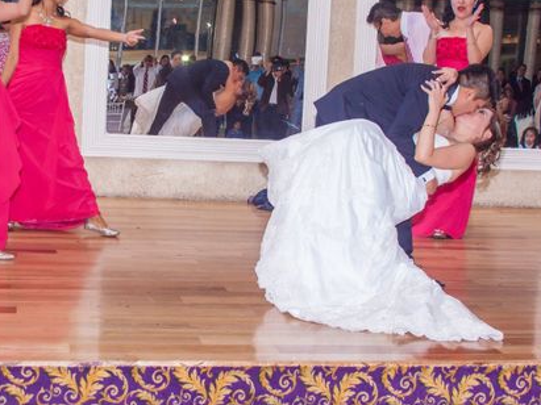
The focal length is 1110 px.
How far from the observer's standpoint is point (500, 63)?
8287 millimetres

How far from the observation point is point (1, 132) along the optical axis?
5346 millimetres

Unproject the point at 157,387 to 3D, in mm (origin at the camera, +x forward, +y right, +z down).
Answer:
(3617, -367, 599)

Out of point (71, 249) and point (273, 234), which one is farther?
point (71, 249)

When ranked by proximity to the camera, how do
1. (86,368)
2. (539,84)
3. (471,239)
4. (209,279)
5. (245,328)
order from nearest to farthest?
(86,368), (245,328), (209,279), (471,239), (539,84)

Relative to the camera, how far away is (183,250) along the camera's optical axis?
5.88 metres

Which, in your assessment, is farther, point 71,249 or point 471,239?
point 471,239

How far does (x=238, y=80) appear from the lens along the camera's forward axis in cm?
796

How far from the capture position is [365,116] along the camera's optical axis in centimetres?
483

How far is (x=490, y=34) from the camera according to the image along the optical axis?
6813mm

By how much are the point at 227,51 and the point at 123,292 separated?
3475 mm

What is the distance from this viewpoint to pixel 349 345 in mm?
4044

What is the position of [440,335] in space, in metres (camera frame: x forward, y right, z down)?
(4.18, 0.63, 0.50)

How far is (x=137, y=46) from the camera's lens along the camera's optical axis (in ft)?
25.5

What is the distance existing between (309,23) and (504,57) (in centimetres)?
151

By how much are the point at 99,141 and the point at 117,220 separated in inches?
44.5

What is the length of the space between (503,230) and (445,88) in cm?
294

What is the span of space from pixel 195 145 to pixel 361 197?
3607 mm

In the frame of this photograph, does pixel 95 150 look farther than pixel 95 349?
Yes

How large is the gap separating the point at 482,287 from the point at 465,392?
1511 millimetres

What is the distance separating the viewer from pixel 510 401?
3879mm

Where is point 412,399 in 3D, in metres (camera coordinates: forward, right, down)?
(3.81, 0.48, 0.67)

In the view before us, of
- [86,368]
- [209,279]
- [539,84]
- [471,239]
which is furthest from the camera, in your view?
[539,84]
